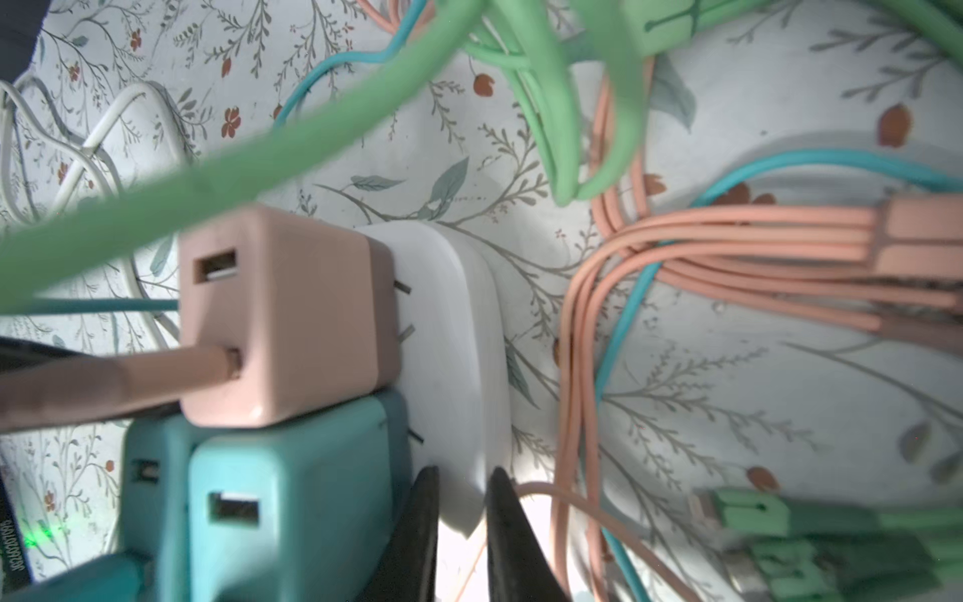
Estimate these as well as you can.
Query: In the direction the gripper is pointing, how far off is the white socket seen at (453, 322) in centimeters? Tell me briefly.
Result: I'd say 2.2 centimetres.
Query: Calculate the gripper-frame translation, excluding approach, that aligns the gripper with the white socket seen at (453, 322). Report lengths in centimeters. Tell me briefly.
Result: Roughly 0.2 centimetres to the left and 3.6 centimetres up.
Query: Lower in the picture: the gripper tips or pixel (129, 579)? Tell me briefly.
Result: In the picture, pixel (129, 579) appears lower than the gripper tips.
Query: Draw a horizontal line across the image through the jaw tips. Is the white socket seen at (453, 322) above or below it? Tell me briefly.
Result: The white socket seen at (453, 322) appears above the jaw tips in the image.
